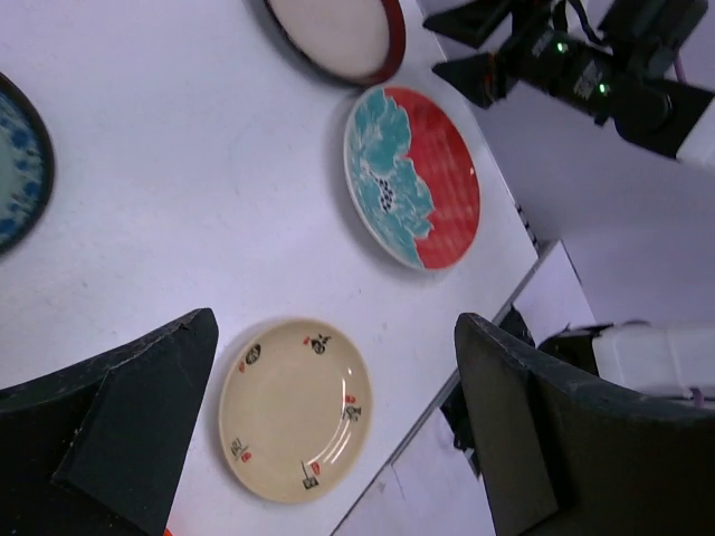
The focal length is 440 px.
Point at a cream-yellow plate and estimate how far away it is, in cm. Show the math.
Location: (296, 396)
Opposite edges: (295, 321), (295, 501)
Size in the image = 501 − 321 = 180 px
True size ≈ 14.9 cm
Depth = focal length × true size ÷ size in the image = 440 × 14.9 ÷ 180 = 36.4 cm
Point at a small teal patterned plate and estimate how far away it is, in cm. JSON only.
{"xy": [26, 147], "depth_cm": 28.5}
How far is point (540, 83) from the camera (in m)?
0.443
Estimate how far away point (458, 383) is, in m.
0.518
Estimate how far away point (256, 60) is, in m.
0.417
